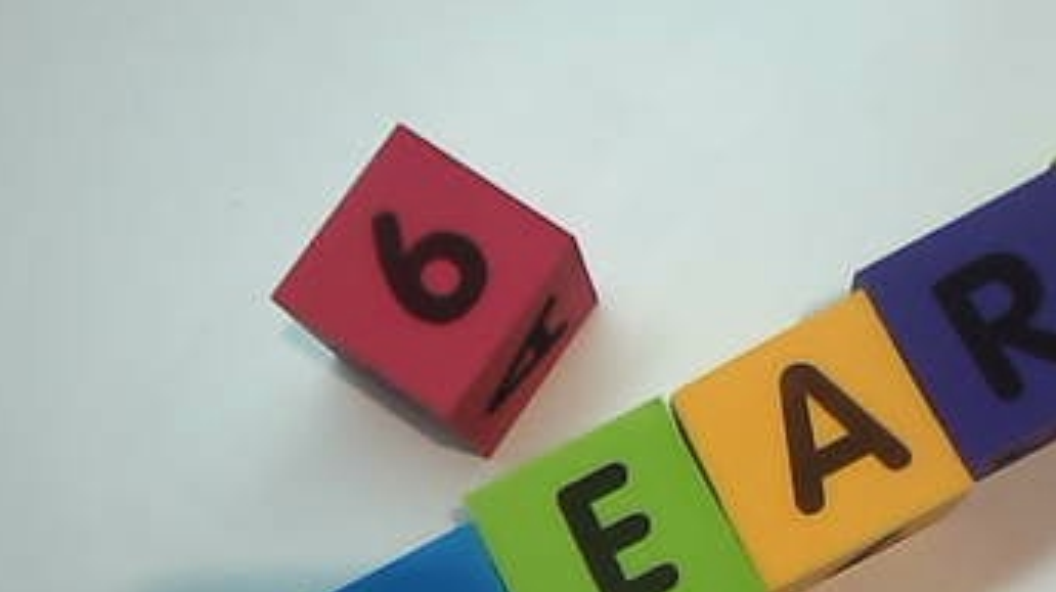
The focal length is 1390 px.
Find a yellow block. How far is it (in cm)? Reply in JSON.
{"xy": [824, 455], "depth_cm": 29.8}
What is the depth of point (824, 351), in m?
0.301
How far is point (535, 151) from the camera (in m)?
0.369
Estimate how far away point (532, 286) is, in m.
0.310
